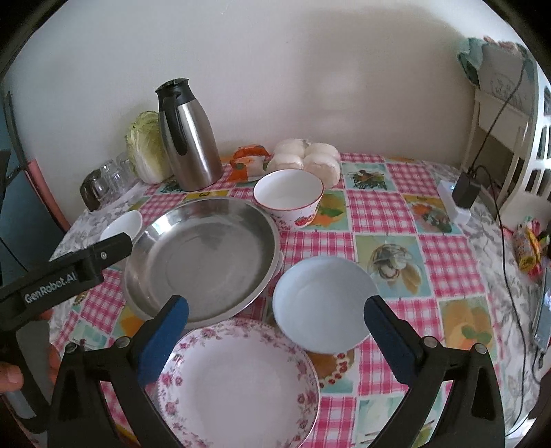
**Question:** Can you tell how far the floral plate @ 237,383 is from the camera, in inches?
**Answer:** About 7.8 in

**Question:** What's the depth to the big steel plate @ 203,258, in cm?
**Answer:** About 30.1 cm

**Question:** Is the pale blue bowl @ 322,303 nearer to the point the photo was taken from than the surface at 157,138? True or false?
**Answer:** True

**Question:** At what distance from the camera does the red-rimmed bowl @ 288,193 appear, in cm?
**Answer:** About 37.7 cm

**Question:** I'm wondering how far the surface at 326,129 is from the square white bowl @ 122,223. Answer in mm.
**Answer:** About 560 mm

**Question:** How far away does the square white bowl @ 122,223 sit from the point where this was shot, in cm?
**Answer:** About 35.8 cm

